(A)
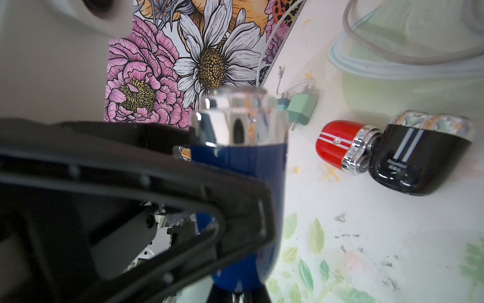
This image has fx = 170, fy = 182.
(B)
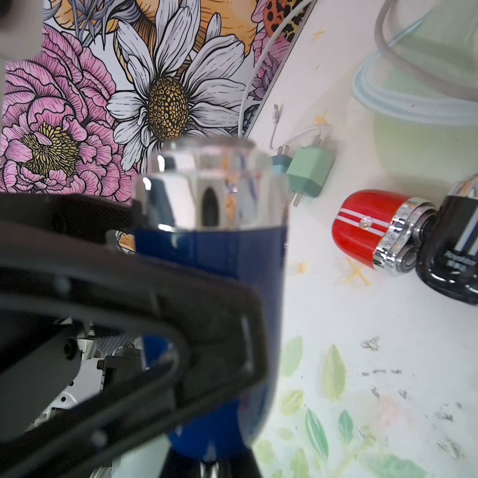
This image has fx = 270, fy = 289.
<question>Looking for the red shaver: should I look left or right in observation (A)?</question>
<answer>Right</answer>
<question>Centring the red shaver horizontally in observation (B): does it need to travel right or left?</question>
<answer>Left</answer>
